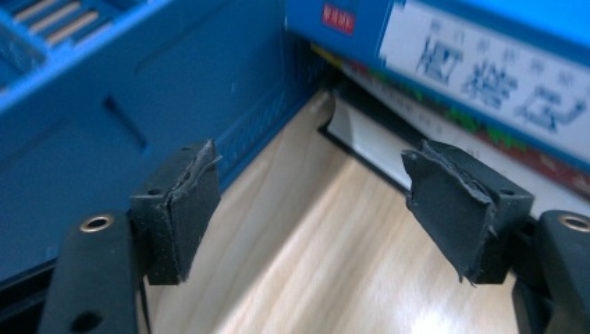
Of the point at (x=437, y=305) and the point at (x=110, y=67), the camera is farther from the point at (x=437, y=305).
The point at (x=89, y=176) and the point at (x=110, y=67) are 3.4 centimeters apart.
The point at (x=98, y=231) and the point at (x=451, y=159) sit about 8.5 centimeters from each other.
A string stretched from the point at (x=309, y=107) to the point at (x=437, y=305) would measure 12.1 centimeters.
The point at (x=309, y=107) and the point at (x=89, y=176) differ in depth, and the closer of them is the point at (x=89, y=176).
